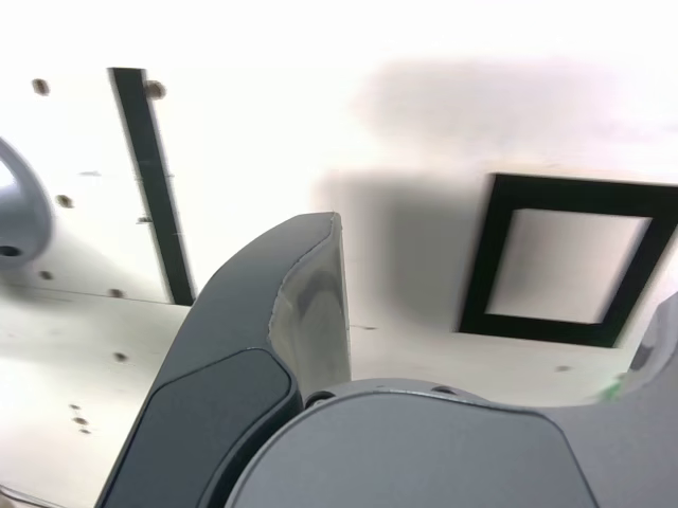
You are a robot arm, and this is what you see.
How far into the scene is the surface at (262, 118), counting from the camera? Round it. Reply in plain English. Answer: 0.20 m, roughly.
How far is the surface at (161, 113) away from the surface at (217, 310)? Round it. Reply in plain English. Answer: About 0.16 m apart.
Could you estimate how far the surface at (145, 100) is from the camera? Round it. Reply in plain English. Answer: About 0.21 m.
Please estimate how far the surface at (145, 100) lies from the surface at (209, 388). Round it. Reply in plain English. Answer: The distance is about 0.19 m.
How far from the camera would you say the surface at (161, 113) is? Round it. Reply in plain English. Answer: Depth: 0.21 m.
